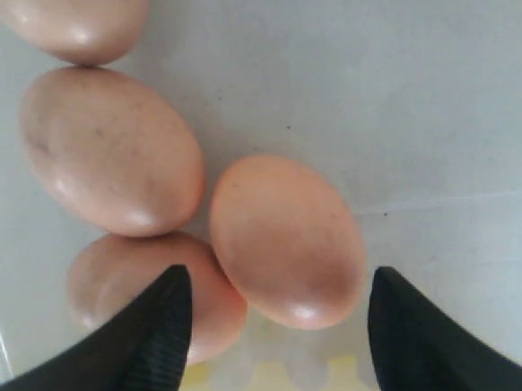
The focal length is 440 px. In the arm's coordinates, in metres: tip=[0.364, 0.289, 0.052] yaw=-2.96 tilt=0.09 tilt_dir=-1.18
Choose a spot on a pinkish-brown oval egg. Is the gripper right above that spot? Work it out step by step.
Pinkish-brown oval egg: pixel (117, 267)
Where the gripper would land: (283, 290)
Offset right in the picture ≈ -0.048 m
Offset up in the picture ≈ 0.003 m
Picture right, in the arm's axes = (cos(yaw), sin(yaw)) = (cos(-2.96), sin(-2.96)) = (-0.984, -0.181)
Picture up, in the arm's axes = (-sin(yaw), cos(yaw)) = (0.181, -0.984)
Move = offset right · picture right + offset up · picture up = -0.048 · (-0.984, -0.181) + 0.003 · (0.181, -0.984) = (0.048, 0.006) m
New position = tip + move = (0.364, 0.289) + (0.048, 0.006) = (0.412, 0.295) m
Length of the move = √(0.048² + 0.006²) = 0.048 m
Lined up (within 0.02 m)? 0.048 ≥ 0.02, so no
